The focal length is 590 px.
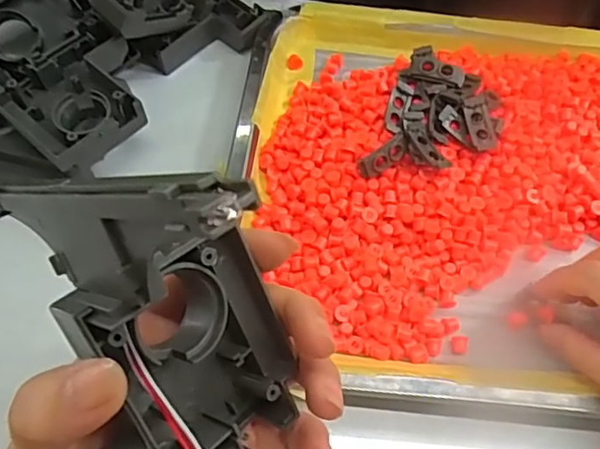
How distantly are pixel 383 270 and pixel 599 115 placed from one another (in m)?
0.18

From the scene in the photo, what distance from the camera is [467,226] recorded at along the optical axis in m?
0.33

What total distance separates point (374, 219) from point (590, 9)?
0.23 metres

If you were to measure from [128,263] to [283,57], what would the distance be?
0.28 m

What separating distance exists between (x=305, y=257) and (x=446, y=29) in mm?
197

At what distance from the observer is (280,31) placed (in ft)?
1.30

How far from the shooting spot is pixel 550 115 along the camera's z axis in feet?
1.20

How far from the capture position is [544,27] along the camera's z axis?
392 millimetres

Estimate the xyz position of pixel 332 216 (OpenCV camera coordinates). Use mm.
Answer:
(19, -5, 327)

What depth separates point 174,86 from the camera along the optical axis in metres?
0.40

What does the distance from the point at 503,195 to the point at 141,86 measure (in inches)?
9.63

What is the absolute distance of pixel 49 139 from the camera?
32.6cm

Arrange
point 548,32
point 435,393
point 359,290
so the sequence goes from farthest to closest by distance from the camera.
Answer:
point 548,32 > point 359,290 > point 435,393

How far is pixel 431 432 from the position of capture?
288 millimetres

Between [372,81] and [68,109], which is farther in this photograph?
[372,81]

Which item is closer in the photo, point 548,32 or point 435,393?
point 435,393

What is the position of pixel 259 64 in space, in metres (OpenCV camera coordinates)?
(-0.025, -0.103, 0.381)

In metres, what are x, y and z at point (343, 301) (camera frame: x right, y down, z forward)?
(0.024, 0.041, 0.310)

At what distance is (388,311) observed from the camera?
1.002 ft

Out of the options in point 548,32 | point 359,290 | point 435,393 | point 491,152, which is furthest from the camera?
point 548,32

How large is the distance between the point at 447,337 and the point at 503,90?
0.17 meters

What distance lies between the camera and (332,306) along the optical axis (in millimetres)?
308

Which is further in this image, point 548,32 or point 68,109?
point 548,32
